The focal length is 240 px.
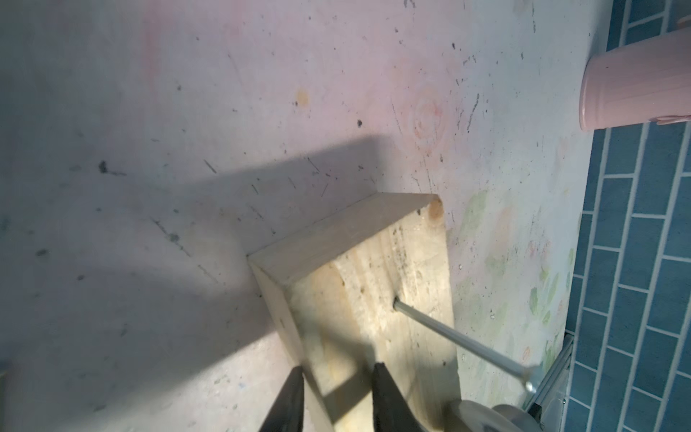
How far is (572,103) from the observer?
0.312 m

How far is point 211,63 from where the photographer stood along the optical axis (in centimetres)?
8.3

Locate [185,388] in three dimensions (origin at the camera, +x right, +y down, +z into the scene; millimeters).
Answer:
(-58, 56, 93)

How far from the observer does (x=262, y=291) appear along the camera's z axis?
4.00 inches

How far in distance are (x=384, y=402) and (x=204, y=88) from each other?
0.111 m

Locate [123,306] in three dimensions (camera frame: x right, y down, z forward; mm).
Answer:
(-70, 23, 79)

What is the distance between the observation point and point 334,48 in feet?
0.355

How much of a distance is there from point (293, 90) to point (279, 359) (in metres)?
0.112

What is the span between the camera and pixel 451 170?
17.7 cm

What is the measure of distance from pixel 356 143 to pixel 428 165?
62 millimetres

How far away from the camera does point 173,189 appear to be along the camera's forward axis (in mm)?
82

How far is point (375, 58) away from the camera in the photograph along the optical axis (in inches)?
4.82

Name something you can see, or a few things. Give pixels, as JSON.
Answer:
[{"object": "long nail", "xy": [460, 342]}]

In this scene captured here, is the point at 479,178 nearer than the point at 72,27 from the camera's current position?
No

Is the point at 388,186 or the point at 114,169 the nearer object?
the point at 114,169

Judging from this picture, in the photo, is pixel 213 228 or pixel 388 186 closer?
pixel 213 228

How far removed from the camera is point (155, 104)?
76 mm

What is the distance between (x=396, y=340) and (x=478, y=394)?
249 millimetres
